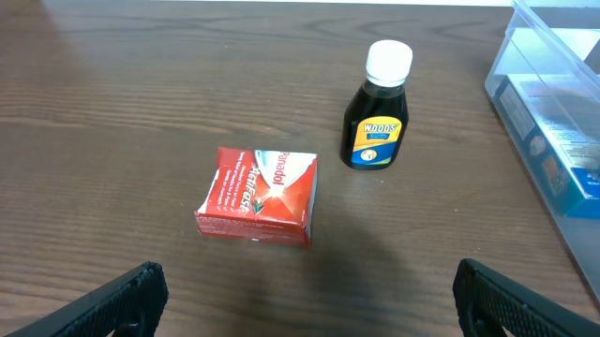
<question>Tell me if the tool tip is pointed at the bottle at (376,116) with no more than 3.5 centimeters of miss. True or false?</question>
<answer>false</answer>
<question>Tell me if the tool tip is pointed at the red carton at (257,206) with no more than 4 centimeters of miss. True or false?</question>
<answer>false</answer>
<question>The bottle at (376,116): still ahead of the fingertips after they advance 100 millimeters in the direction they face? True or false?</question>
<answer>true</answer>
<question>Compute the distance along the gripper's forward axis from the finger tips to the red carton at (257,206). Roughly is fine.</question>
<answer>11 centimeters</answer>
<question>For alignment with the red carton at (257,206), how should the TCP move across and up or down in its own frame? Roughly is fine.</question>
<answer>left: 3 centimeters / down: 5 centimeters</answer>
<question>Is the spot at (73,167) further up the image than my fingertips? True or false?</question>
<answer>true</answer>
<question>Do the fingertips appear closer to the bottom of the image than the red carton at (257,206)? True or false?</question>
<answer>true</answer>
